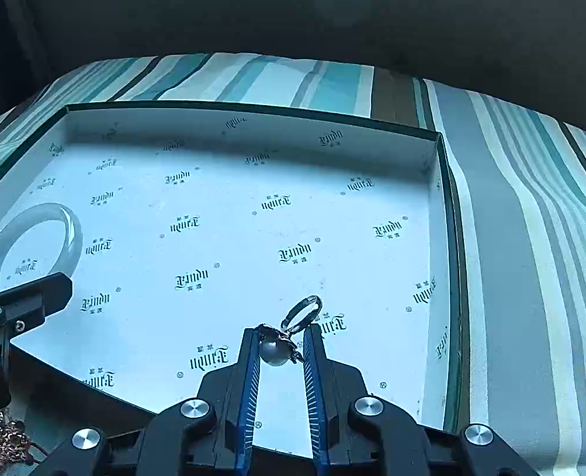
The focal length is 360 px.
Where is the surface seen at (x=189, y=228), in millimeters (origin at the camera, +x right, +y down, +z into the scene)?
(-64, -6, 215)

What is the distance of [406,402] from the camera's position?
146mm

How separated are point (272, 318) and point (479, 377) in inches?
4.35

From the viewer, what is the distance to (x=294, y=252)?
203 millimetres

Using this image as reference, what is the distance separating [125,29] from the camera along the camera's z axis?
63.1 centimetres

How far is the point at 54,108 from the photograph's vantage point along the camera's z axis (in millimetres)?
385

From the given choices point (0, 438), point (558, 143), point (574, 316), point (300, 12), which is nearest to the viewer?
point (0, 438)

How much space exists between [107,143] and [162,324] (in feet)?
0.641

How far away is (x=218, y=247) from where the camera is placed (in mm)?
205

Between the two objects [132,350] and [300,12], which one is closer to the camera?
[132,350]

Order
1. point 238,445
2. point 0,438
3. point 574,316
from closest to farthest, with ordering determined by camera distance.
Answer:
1. point 238,445
2. point 0,438
3. point 574,316

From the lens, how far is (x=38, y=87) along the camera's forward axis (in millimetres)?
693

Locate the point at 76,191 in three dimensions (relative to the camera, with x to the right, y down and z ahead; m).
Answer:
(-0.168, -0.038, 0.242)

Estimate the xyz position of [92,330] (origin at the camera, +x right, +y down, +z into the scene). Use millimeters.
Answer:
(-108, 50, 167)

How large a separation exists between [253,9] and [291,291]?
23.86 inches

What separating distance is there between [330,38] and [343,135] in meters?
0.463

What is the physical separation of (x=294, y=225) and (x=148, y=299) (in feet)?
0.314

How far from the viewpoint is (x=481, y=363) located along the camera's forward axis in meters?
0.157

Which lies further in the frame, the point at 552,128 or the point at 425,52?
the point at 425,52

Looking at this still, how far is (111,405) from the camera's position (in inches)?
5.62

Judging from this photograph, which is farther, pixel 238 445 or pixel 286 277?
pixel 286 277

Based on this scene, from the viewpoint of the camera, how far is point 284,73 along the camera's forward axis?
0.366 metres

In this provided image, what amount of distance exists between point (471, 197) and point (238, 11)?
57.9 cm
